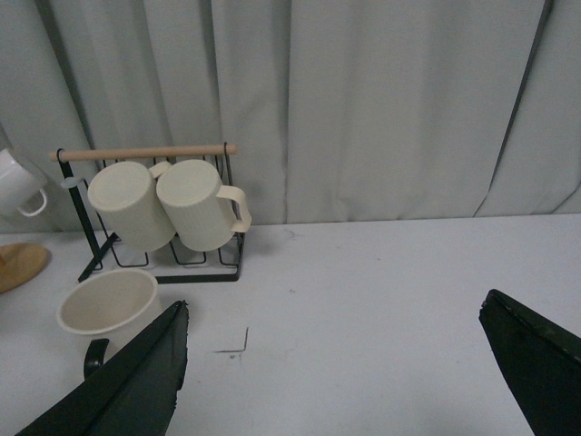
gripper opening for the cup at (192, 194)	85 millimeters
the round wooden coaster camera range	547 millimeters
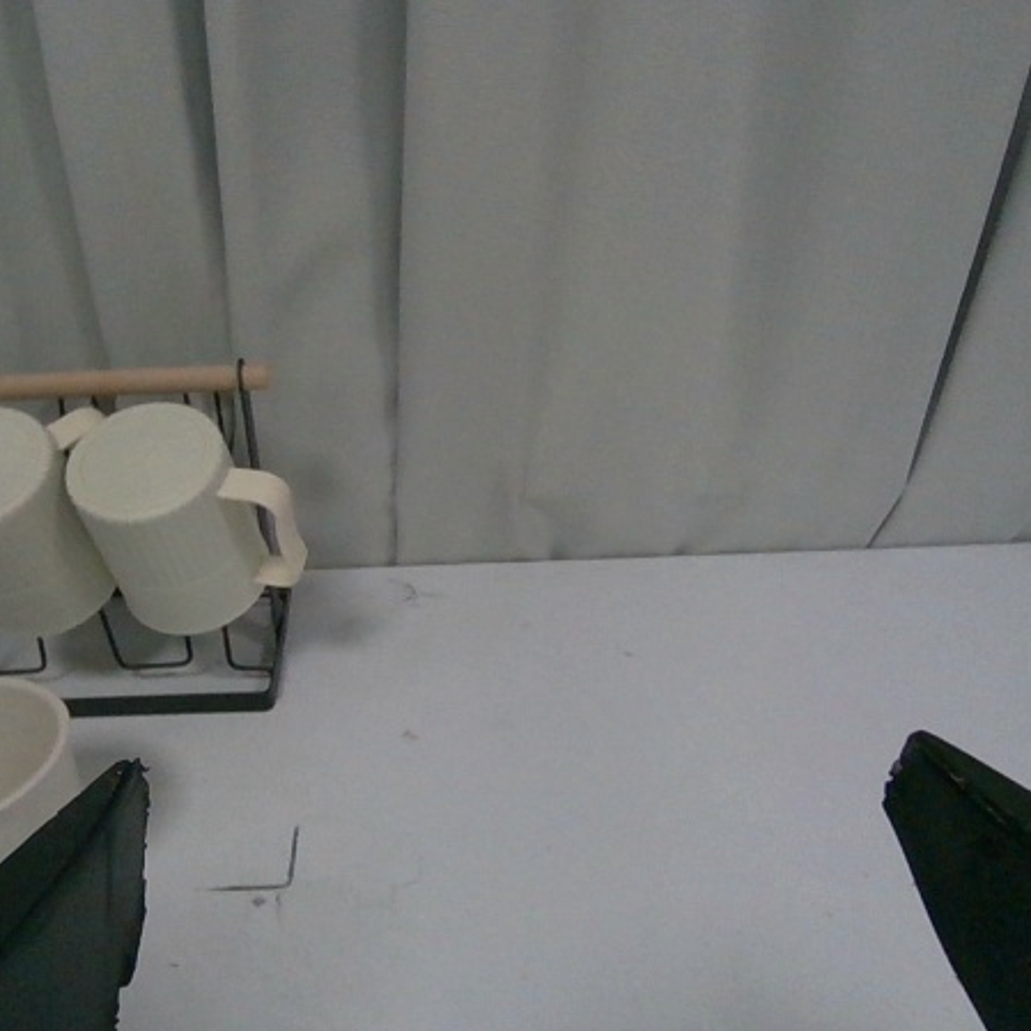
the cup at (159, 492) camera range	411 millimeters
